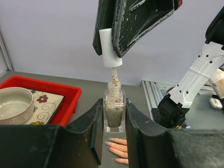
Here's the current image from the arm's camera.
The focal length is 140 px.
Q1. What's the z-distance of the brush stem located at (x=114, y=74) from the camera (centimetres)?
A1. 11.8

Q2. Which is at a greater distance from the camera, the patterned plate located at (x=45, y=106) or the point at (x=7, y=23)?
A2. point at (x=7, y=23)

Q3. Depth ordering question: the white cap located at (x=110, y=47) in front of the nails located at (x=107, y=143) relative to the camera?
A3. yes

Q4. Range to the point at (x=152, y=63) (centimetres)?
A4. 70.4

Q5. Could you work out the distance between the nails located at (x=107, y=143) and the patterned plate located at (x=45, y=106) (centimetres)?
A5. 26.0

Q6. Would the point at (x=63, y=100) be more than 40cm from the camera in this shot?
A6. yes

